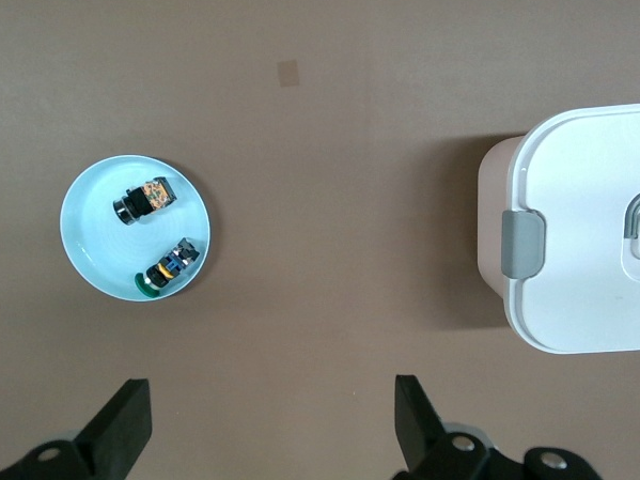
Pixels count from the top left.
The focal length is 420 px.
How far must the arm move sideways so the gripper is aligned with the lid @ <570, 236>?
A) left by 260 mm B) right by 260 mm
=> B) right by 260 mm
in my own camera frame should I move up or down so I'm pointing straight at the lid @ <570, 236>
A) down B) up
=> B) up
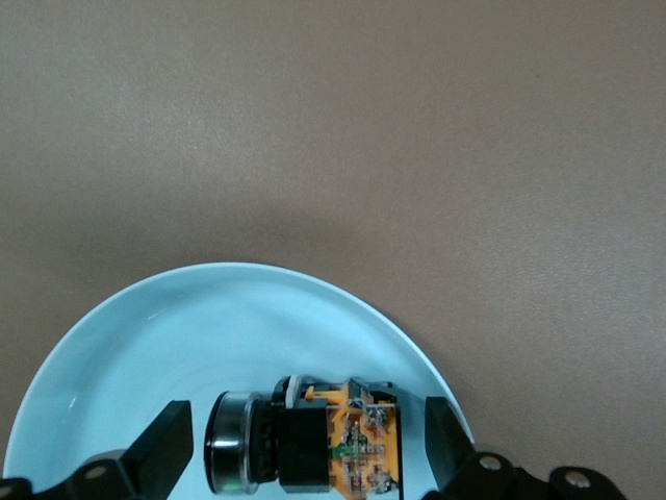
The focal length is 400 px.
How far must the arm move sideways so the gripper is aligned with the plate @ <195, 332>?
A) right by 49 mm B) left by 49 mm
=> B) left by 49 mm
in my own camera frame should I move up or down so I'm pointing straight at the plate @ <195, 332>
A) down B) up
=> B) up
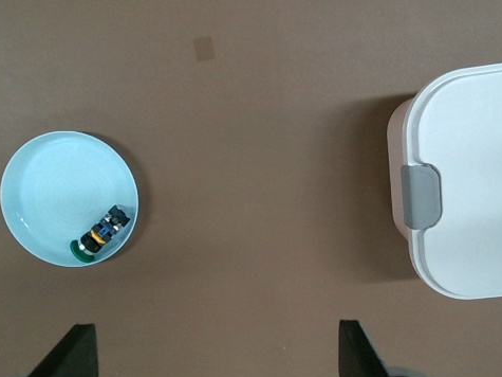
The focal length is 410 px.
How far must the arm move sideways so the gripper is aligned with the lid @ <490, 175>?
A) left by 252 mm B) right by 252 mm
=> B) right by 252 mm
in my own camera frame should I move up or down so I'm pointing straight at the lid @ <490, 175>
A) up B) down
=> A) up
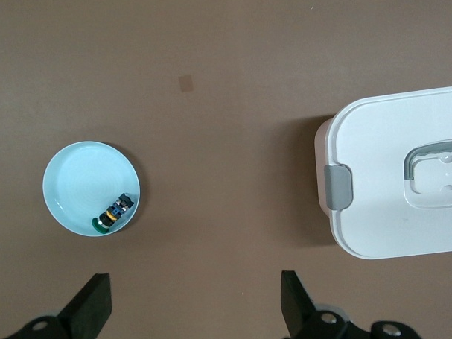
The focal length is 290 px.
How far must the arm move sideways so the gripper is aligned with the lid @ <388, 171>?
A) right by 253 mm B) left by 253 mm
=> A) right by 253 mm
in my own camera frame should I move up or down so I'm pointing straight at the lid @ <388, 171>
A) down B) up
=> B) up
